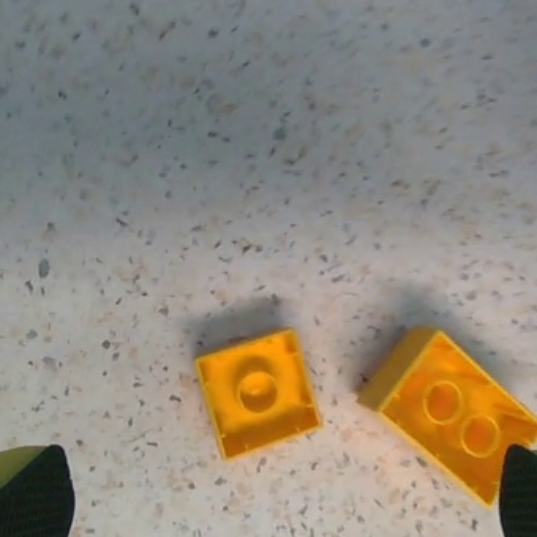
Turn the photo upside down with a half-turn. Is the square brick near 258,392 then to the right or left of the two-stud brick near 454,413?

right

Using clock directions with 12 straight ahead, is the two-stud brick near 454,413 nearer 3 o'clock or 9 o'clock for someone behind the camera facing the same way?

3 o'clock

